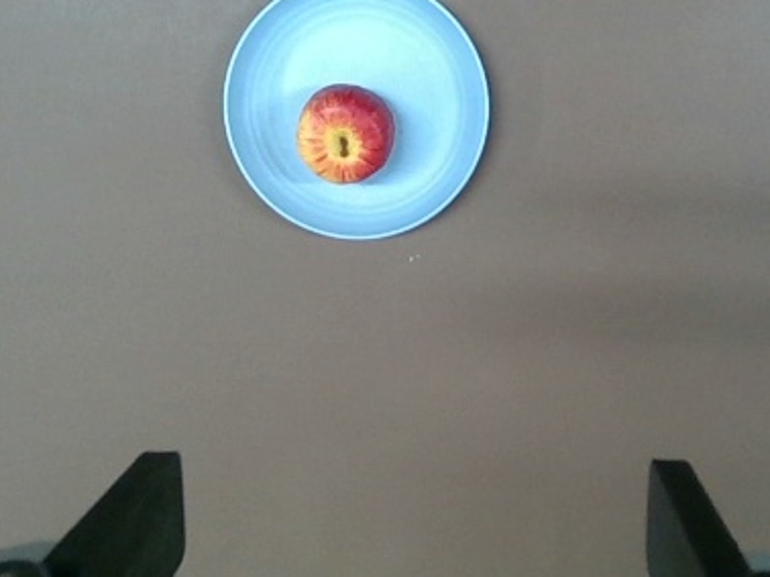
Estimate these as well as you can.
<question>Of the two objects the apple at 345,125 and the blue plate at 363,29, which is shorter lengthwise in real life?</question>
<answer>the apple</answer>
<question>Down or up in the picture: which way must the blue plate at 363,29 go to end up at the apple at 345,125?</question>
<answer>down</answer>
